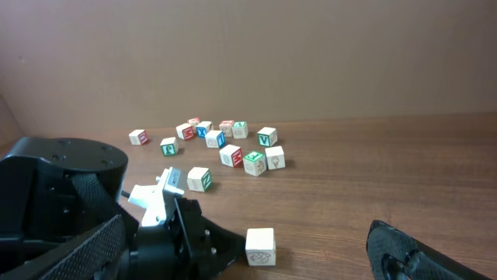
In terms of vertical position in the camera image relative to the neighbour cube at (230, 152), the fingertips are further down.
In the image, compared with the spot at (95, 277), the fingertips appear higher.
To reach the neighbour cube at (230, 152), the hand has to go left.
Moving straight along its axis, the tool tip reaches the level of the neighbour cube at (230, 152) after 34.4 centimetres.
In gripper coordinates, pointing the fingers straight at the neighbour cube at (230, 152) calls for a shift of 3.2 centimetres left and 14.6 centimetres down.
